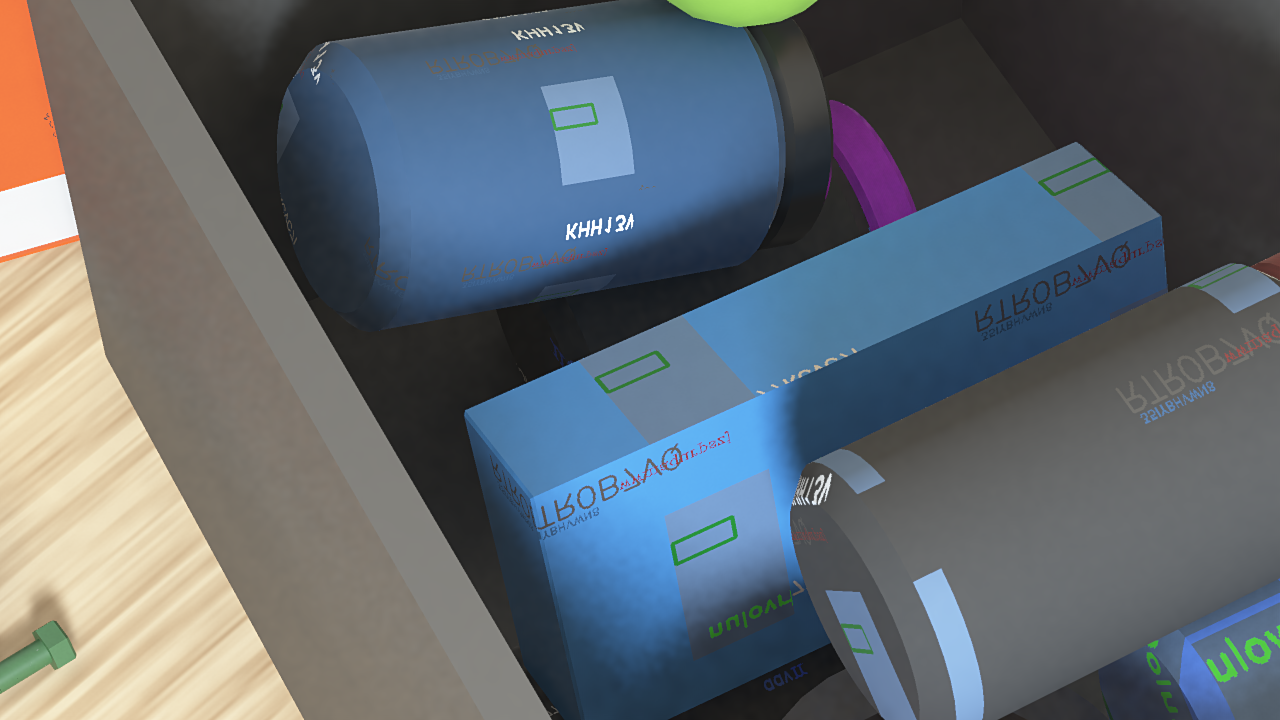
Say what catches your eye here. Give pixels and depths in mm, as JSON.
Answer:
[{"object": "jar", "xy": [546, 157], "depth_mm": 984}]

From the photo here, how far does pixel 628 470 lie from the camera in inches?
36.49

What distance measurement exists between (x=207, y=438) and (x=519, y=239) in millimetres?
106

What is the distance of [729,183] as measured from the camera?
1.011 metres

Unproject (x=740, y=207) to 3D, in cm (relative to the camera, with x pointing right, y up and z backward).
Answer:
(2.7, 4.0, -101.7)

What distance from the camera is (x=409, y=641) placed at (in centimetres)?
87.3

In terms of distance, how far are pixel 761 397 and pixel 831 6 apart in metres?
0.260

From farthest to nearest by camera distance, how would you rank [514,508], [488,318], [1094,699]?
[488,318], [1094,699], [514,508]

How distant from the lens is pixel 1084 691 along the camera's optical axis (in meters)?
1.076

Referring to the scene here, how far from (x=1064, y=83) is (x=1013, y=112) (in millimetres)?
37

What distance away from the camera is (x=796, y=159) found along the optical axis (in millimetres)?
1023

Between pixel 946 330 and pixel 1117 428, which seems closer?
pixel 1117 428

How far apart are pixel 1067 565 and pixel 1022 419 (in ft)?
0.116

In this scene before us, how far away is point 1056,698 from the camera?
3.187 ft

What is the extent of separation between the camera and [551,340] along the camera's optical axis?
107.5 centimetres

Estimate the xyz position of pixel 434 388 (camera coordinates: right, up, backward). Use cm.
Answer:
(-6.1, -0.8, -113.2)

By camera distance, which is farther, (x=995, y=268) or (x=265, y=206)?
(x=265, y=206)

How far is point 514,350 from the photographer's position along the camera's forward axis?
44.12 inches
